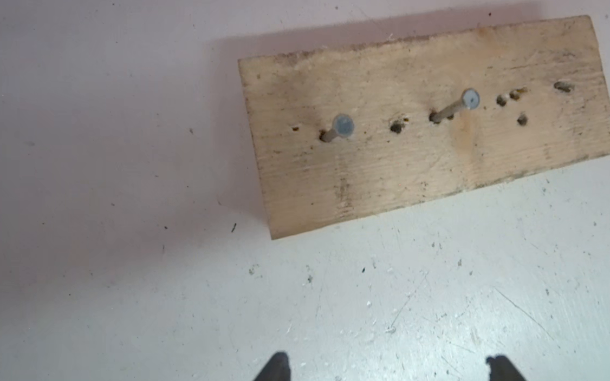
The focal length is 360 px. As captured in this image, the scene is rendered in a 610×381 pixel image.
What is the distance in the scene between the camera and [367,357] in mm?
208

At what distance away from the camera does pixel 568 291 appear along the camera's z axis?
0.693 feet

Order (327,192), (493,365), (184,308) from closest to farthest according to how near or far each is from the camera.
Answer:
(493,365)
(327,192)
(184,308)

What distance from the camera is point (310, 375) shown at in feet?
0.681

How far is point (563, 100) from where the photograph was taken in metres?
0.177

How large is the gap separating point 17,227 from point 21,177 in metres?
0.022

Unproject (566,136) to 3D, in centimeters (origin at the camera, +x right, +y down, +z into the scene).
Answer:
(14.6, -2.8, 17.6)

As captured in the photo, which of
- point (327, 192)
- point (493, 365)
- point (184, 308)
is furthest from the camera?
point (184, 308)

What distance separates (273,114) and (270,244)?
0.231 ft

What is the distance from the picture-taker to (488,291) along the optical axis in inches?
8.29

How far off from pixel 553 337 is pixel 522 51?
0.558 feet

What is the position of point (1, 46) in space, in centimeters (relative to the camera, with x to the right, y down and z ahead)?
(-14.4, -6.7, 21.2)

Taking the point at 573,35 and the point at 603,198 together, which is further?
the point at 603,198

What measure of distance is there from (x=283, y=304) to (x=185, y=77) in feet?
0.416

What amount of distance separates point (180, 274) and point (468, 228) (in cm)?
16.4

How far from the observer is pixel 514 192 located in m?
0.213

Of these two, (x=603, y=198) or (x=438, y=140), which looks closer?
(x=438, y=140)

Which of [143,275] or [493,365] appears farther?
[143,275]

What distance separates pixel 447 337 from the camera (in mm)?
209

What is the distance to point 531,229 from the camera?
0.698 ft

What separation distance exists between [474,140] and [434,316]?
0.102m

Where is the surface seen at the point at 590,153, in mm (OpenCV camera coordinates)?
(161, -19, 175)

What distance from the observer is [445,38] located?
177 millimetres
